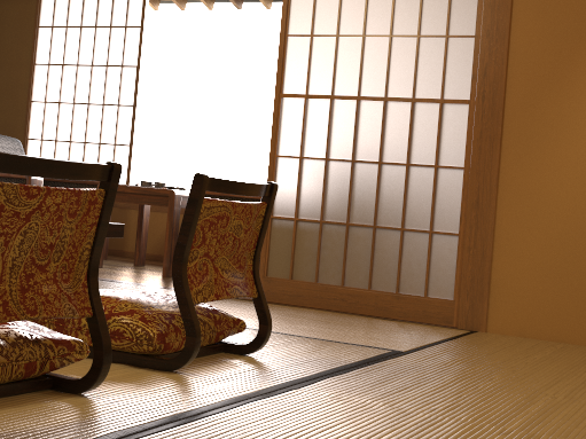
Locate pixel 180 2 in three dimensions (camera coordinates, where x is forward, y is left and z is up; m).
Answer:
(8.98, 1.01, 1.94)

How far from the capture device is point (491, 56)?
446cm

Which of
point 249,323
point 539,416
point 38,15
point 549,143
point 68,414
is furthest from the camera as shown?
point 38,15

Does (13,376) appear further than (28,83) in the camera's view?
No

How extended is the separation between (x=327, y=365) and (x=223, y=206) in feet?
2.09

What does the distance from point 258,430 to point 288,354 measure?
1.11 meters

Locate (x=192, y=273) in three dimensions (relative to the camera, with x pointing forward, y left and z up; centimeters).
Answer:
(282, 28, -15)

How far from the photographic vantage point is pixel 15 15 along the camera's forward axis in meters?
7.69

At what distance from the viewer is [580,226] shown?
4305 millimetres

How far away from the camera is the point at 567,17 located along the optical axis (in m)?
4.34

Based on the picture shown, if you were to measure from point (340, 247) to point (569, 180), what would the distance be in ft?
9.82

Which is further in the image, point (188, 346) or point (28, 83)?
point (28, 83)

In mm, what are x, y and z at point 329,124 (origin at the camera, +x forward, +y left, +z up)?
(4800, -172, 451)

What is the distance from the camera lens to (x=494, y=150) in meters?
4.45

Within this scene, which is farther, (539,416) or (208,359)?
(208,359)

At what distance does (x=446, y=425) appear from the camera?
2419 millimetres

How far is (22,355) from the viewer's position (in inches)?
89.4

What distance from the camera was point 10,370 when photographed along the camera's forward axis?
2.25m

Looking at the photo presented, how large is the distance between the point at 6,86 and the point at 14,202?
5967 millimetres

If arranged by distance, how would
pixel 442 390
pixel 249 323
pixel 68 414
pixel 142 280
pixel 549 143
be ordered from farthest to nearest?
pixel 142 280, pixel 549 143, pixel 249 323, pixel 442 390, pixel 68 414

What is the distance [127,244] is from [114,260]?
0.52 metres

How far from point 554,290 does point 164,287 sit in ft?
6.38

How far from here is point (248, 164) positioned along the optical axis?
13.7m
